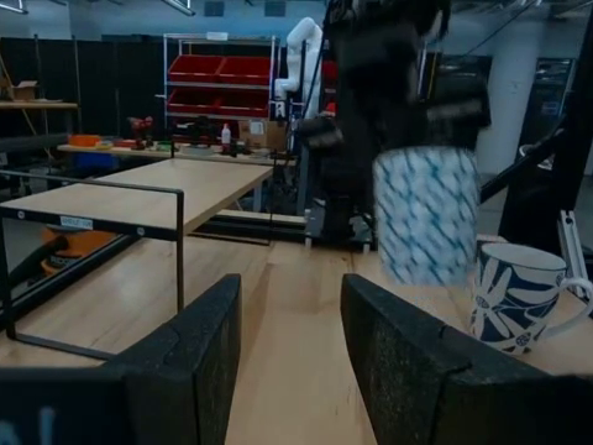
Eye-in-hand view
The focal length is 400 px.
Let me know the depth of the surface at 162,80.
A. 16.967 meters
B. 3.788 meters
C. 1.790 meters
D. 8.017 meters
B. 3.788 meters
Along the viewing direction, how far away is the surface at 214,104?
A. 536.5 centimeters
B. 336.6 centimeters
B. 336.6 centimeters
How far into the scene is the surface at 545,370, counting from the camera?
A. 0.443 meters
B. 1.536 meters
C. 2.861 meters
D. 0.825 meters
A. 0.443 meters
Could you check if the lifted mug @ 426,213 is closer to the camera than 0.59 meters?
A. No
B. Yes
B. Yes
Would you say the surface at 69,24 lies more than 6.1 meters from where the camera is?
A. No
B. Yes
A. No
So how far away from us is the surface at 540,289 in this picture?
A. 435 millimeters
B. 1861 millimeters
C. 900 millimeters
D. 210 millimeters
A. 435 millimeters
